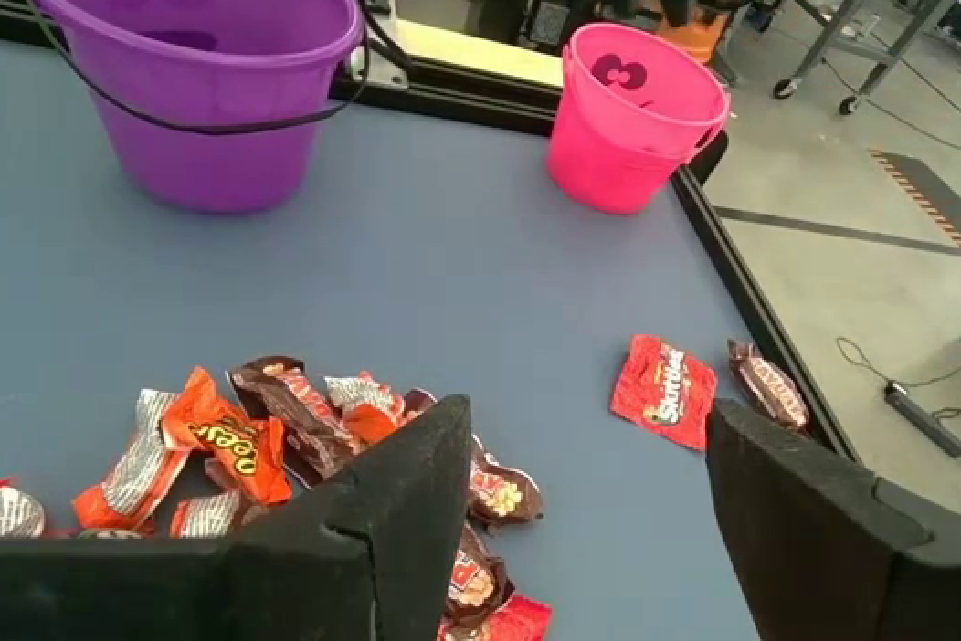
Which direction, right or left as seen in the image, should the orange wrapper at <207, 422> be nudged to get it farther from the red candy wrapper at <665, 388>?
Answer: left
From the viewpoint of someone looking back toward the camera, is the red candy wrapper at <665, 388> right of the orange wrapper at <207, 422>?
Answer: no
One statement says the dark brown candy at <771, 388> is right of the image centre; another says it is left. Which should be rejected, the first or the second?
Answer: the second
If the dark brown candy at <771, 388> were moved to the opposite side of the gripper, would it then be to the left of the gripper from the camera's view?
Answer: yes
